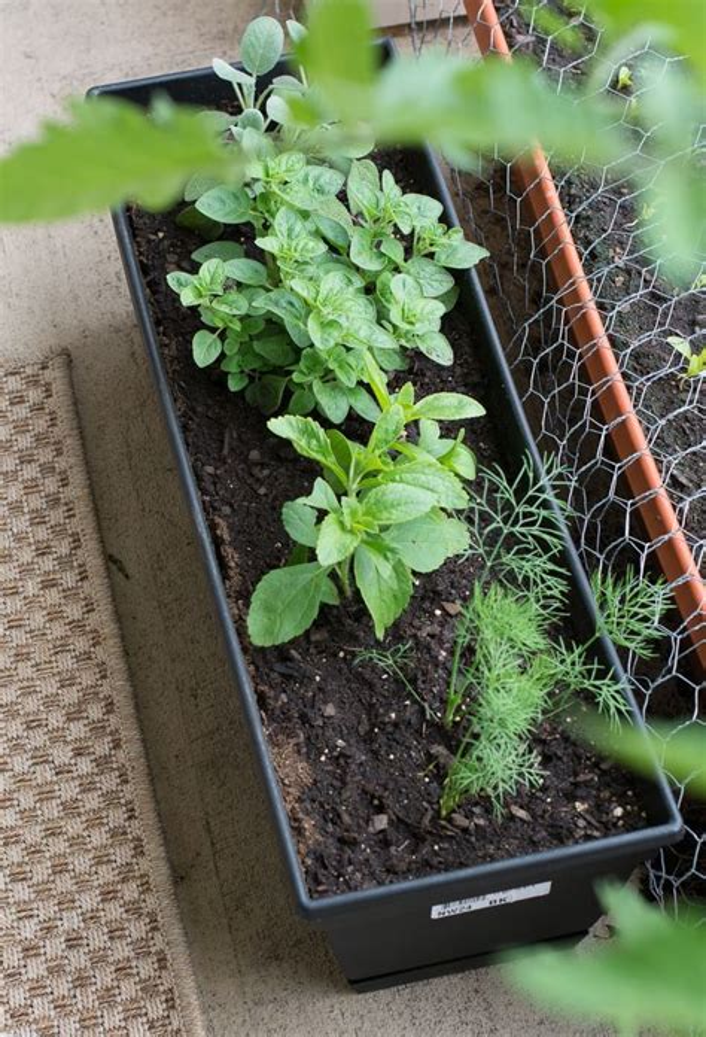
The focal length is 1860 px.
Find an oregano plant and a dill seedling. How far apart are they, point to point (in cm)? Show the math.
Oregano plant: pixel (322, 285), depth ~ 102.9 cm
Dill seedling: pixel (525, 642), depth ~ 100.3 cm
Offset across the image ~ 22.5 cm
Depth offset = 102.9 - 100.3 = 2.6 cm
Total distance = sqrt(offset across the image**2 + depth offset**2) = sqrt(22.5**2 + 2.6**2) = 22.6 cm
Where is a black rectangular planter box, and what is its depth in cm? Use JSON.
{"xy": [463, 894], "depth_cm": 97.6}
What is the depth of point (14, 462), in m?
1.276
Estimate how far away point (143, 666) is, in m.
1.224
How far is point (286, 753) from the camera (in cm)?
101.4
